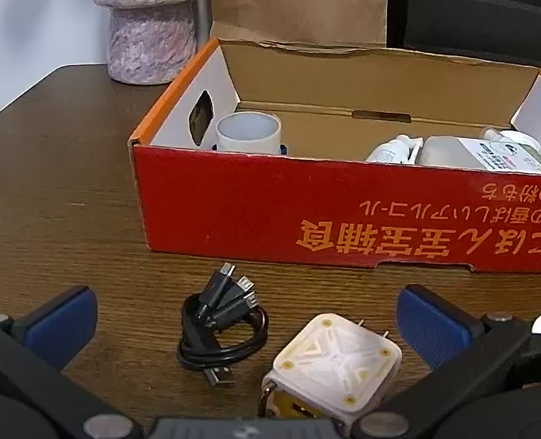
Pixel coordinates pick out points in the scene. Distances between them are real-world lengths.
Judging from the image, how far is point [129, 76] from point [311, 304]?
Answer:
About 14.9 inches
Where in the image do you see the white cup, and how far from the camera (in inches)?
Answer:
[249, 132], 12.9 inches
how far away is point [244, 99] from point [487, 54]
Answer:
About 10.8 inches
Where along the depth axis is the red cardboard box at [377, 219], counting from the camera?
Answer:
About 9.6 inches
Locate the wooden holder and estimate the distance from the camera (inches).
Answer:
Not in view
